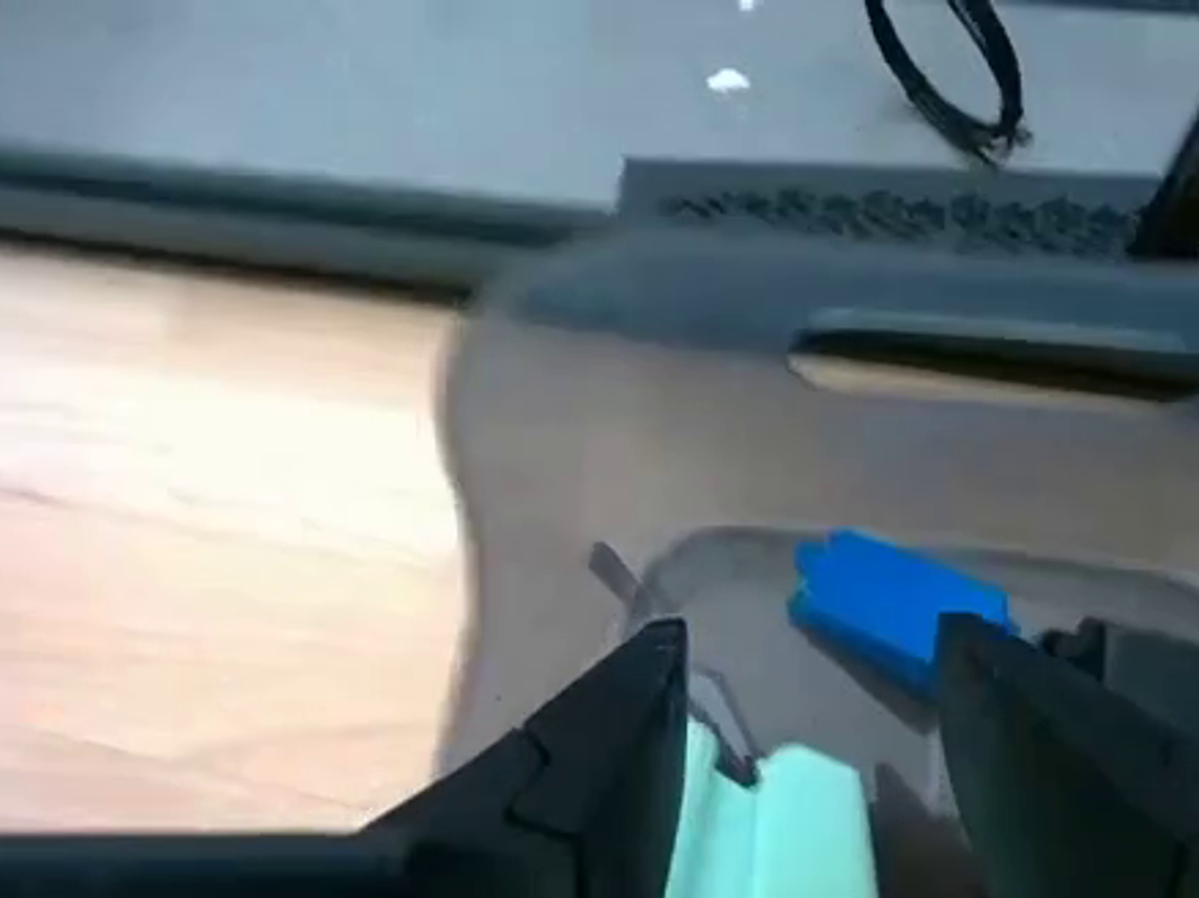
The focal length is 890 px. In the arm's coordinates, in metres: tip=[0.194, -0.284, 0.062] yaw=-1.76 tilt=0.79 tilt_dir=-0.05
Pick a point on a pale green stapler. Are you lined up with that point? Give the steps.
Pale green stapler: at (776, 850)
Where the gripper would land if lowered vertically: (830, 737)
Gap right in the picture ≈ -0.008 m
Gap up in the picture ≈ -0.022 m
Picture right, in the arm's axes = (cos(yaw), sin(yaw)) = (cos(-1.76), sin(-1.76)) = (-0.188, -0.982)
Picture up, in the arm's axes = (-sin(yaw), cos(yaw)) = (0.982, -0.188)
Move = gap right · picture right + gap up · picture up = -0.008 · (-0.188, -0.982) + (-0.022) · (0.982, -0.188) = (-0.020, 0.012) m
Goal = tip + move = (0.194, -0.284) + (-0.020, 0.012) = (0.174, -0.272) m
Length of the move = √((-0.020)² + 0.012²) = 0.023 m
Lined up (within 0.02 m)? 0.023 ≥ 0.02, so no
